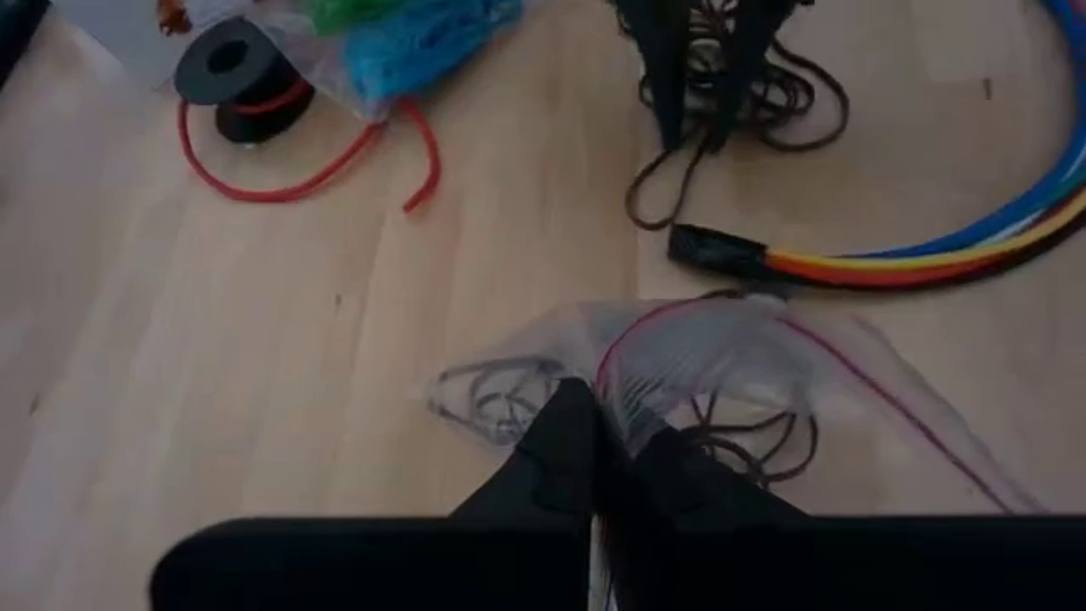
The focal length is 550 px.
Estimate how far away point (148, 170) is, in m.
0.338
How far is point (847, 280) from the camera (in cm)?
21.2
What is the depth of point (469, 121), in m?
0.297
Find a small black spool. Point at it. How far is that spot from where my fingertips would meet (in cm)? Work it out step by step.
Where the fingertips would meet: pixel (598, 406), depth ≈ 11.0 cm
Small black spool: pixel (235, 73), depth ≈ 30.2 cm
Ahead = object depth - fingertip depth = 30.2 - 11.0 = 19.2 cm
Right of the fingertips ≈ -18.3 cm
Down from the fingertips ≈ -15.0 cm
Total distance = √(ahead² + right² + down²) = √(19.2² + (-18.3)² + (-15.0)²) = 30.5 cm
